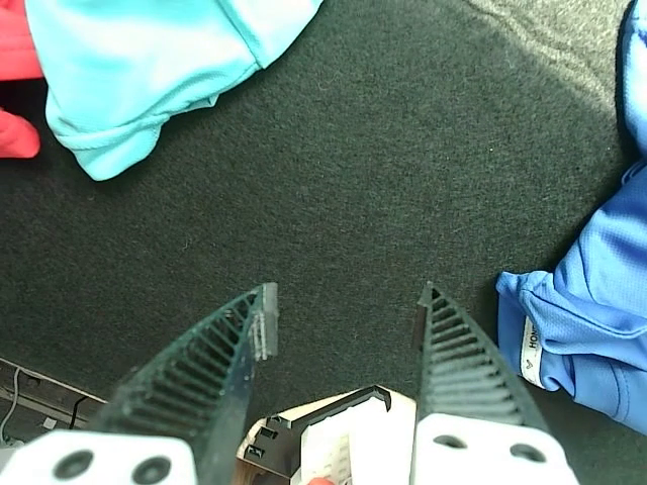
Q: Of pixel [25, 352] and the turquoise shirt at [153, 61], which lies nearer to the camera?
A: The turquoise shirt at [153, 61] is nearer the lens.
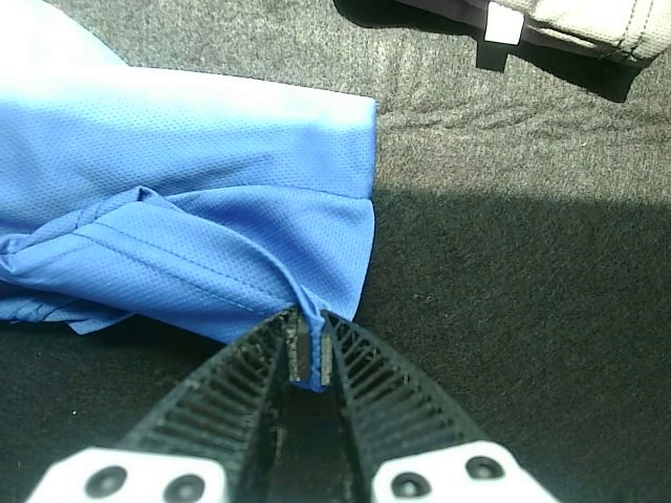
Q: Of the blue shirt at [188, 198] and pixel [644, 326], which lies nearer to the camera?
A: The blue shirt at [188, 198] is nearer the lens.
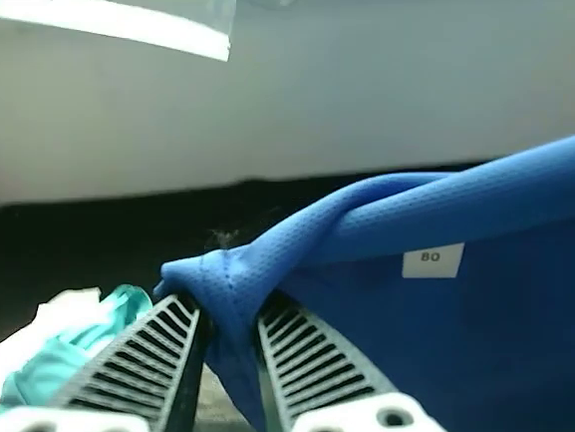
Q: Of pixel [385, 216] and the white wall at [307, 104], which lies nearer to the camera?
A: Pixel [385, 216] is nearer the lens.
